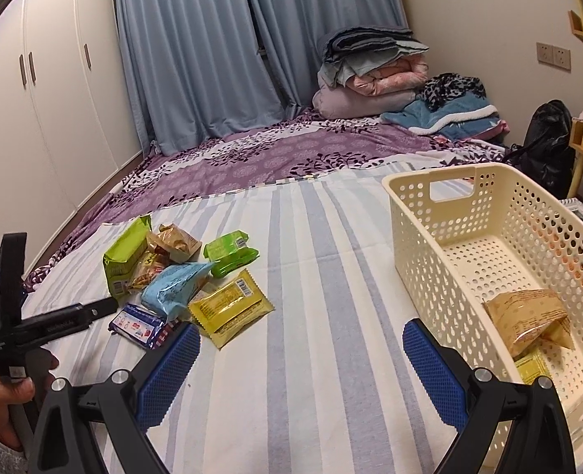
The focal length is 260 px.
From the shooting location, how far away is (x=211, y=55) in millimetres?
1188

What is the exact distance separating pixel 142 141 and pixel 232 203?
4.171 ft

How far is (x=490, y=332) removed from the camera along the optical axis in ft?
0.301

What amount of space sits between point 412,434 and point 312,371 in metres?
0.104

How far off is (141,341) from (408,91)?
1.458 m

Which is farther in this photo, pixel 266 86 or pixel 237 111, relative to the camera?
pixel 237 111

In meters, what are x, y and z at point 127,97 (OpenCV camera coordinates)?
(-1.067, -0.914, 1.207)

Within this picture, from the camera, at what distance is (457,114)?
33.47 inches

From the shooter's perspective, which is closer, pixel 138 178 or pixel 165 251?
pixel 165 251

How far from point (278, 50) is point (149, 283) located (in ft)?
4.816

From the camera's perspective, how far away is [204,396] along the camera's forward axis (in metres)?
0.194

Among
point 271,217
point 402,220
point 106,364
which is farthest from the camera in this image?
point 271,217

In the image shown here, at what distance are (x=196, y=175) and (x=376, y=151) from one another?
28.44 inches

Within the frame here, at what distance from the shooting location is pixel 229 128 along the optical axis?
4.827 feet

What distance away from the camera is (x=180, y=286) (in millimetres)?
277

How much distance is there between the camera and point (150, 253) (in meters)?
0.355

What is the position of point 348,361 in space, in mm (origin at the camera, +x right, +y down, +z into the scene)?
(50, 109, 202)

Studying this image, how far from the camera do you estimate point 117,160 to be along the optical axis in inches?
46.30

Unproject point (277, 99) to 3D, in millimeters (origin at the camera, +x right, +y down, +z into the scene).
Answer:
(-90, -813, 1354)

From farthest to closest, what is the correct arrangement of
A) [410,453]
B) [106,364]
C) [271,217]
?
[271,217], [106,364], [410,453]

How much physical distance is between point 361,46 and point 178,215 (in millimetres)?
1109

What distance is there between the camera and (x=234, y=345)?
0.240m
